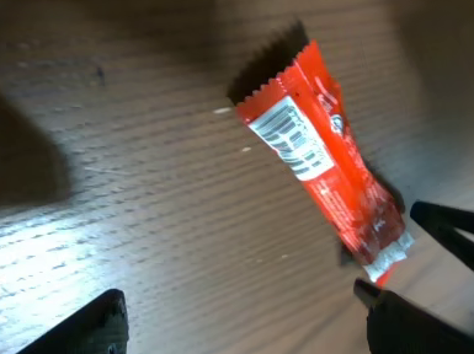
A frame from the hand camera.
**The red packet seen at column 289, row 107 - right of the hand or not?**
Yes

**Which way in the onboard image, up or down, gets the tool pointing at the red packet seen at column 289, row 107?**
Up

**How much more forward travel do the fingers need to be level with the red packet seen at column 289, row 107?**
Approximately 5.0 centimetres

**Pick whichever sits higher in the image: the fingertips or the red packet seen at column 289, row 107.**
The red packet seen at column 289, row 107

